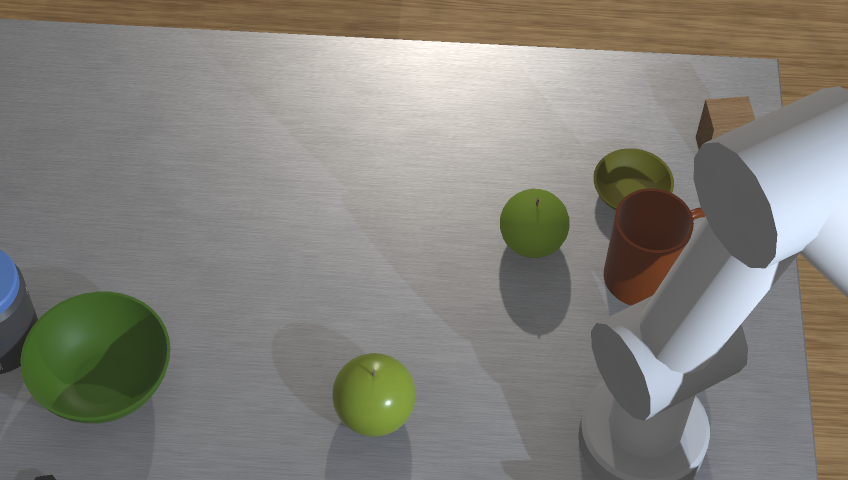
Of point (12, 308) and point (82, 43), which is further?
point (82, 43)

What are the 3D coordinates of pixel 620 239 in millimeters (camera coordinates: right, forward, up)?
(187, 1513, 0)

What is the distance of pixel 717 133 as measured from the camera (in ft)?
5.337

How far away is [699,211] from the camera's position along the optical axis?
1539 millimetres

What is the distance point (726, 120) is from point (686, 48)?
1.242 m

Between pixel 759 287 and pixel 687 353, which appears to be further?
pixel 687 353

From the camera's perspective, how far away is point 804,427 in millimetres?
1507

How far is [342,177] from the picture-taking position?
1.660 m

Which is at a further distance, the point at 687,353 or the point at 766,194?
the point at 687,353

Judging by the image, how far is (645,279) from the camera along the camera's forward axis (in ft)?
5.038

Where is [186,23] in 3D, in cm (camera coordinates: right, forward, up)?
(-42.6, 285.2, 38.9)

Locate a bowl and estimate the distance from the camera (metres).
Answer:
(630, 174), 1.665 metres

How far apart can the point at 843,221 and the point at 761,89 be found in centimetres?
74.4

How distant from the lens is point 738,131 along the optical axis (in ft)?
3.387

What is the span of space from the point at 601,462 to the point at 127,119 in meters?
0.634

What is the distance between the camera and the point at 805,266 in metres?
2.585

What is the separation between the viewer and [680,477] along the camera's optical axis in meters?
1.440

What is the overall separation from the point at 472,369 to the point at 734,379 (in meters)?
0.253
